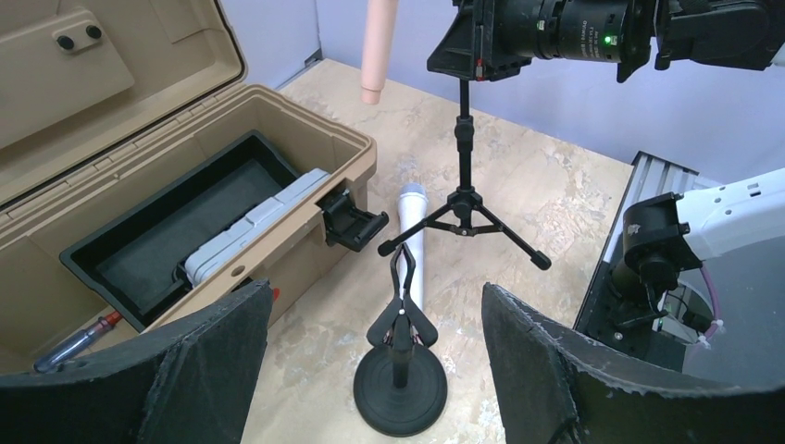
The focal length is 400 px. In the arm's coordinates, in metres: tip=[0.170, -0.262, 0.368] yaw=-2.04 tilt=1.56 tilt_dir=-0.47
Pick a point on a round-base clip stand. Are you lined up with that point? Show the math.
Round-base clip stand: at (399, 376)
Going straight down, the gripper lands: below the image
Gap right in the image ≈ 0.003 m
Gap up in the image ≈ 0.078 m
Image right, in the arm's axes = (cos(yaw), sin(yaw)) = (cos(-2.04), sin(-2.04)) = (-0.452, -0.892)
Image up, in the arm's axes = (-sin(yaw), cos(yaw)) = (0.892, -0.452)
Move = gap right × image right + gap up × image up = 0.003 × (-0.452, -0.892) + 0.078 × (0.892, -0.452) = (0.068, -0.038) m
Goal = tip + move = (0.170, -0.262) + (0.068, -0.038) = (0.238, -0.300) m
Distance to move = √(0.068² + (-0.038)²) = 0.078 m
Lined up (within 0.02 m)? 0.078 ≥ 0.02, so no
